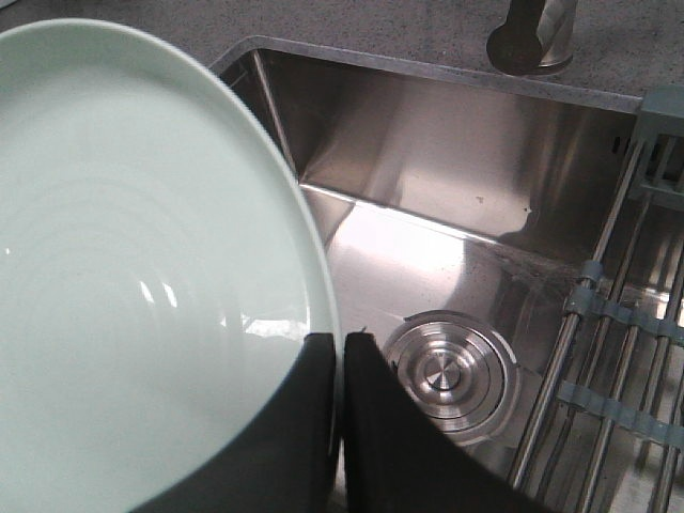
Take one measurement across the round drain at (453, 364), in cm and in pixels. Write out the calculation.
Real size ≈ 13.6 cm
Edges: (411, 316), (506, 423)
Size in the image = √((506 - 411)² + (423 - 316)²) = 143 px
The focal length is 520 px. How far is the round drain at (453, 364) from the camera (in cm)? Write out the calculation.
Distance = focal length × real size / size in the image = 520 × 13.6 / 143 = 49.5 cm
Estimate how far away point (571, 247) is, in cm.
53.6
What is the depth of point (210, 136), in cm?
16.4
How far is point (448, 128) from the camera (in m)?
0.50
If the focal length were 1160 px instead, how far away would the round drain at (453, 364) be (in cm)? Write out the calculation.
Distance = focal length × real size / size in the image = 1160 × 13.6 / 143 = 110.3 cm
